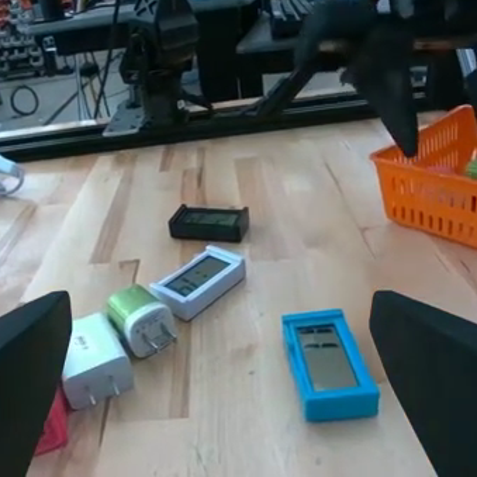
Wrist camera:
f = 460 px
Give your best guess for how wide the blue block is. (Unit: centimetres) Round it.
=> 4
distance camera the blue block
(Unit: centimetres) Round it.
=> 21
